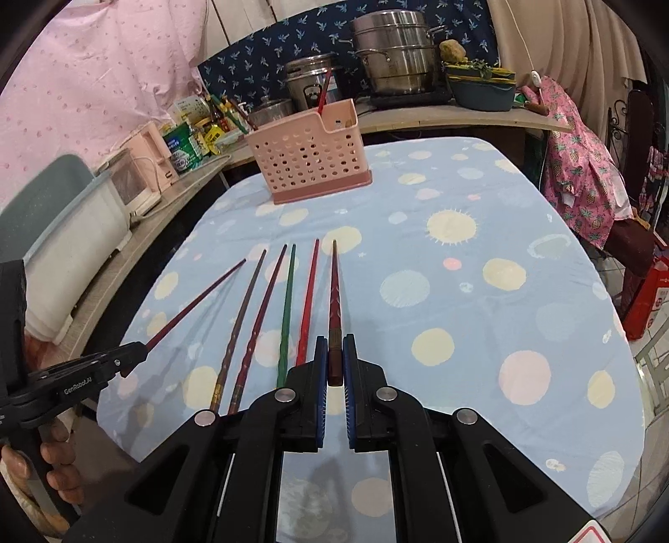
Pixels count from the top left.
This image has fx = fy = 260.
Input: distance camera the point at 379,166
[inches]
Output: 18.0 inches
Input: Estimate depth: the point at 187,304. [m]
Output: 0.332 meters
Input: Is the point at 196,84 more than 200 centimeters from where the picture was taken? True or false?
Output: false
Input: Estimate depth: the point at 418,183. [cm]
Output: 37.7 centimeters
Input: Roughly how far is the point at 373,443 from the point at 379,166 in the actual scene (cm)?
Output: 48.0 centimeters
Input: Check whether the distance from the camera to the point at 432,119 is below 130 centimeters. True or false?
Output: true
